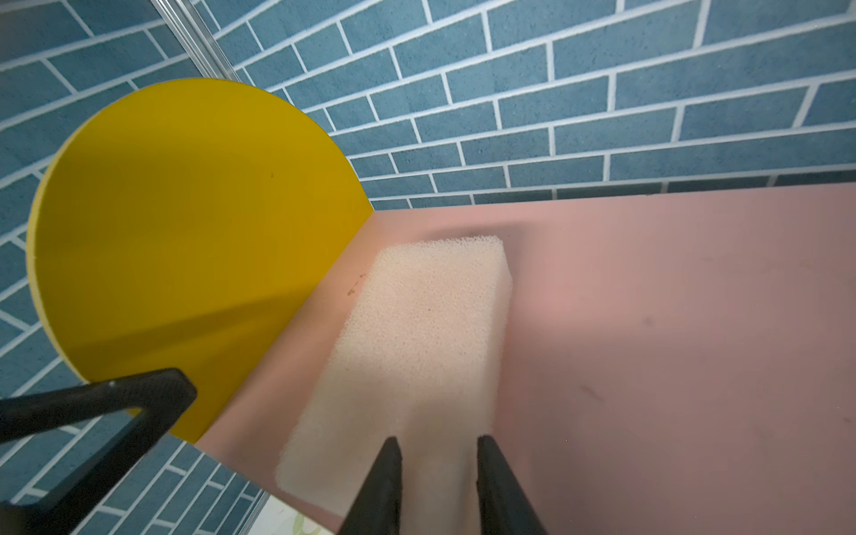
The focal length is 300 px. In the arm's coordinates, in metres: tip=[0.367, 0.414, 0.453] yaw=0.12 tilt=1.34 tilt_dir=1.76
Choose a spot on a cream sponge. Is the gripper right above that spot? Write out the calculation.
Cream sponge: pixel (408, 380)
Where the gripper would land: (435, 456)
Offset right in the picture ≈ -0.010 m
Offset up in the picture ≈ 0.026 m
Picture right, in the arm's axes = (cos(yaw), sin(yaw)) = (cos(0.12), sin(0.12)) = (0.993, 0.120)
Picture up, in the arm's axes = (-sin(yaw), cos(yaw)) = (-0.120, 0.993)
Move = offset right × picture right + offset up × picture up = -0.010 × (0.993, 0.120) + 0.026 × (-0.120, 0.993) = (-0.013, 0.025) m
Target = tip + move = (0.367, 0.414) + (-0.013, 0.025) = (0.354, 0.439) m
Distance to move = √((-0.013)² + 0.025²) = 0.028 m
Lined up (within 0.02 m)? 0.028 ≥ 0.02, so no
